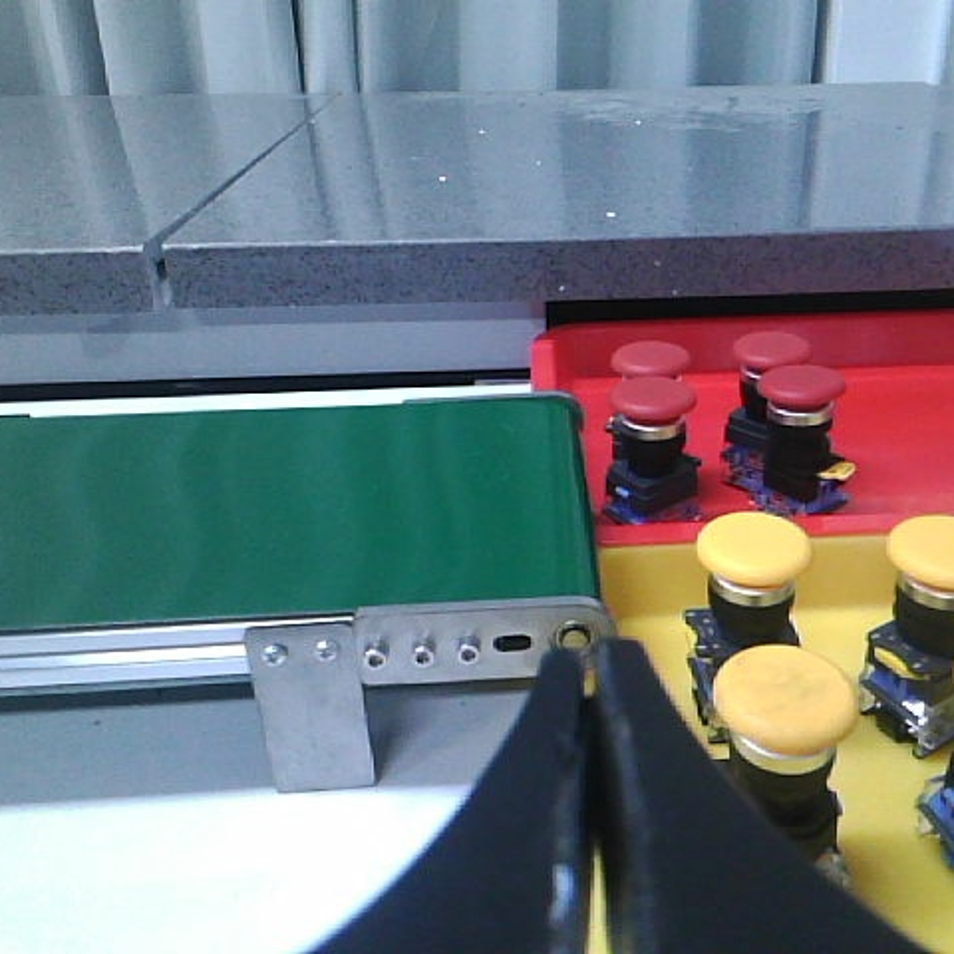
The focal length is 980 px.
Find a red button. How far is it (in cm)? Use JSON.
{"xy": [640, 398], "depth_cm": 41.7}
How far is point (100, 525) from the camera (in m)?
0.349
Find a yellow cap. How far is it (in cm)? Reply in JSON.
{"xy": [752, 547], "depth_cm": 31.7}
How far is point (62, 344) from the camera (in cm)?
60.4
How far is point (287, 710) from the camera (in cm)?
31.4
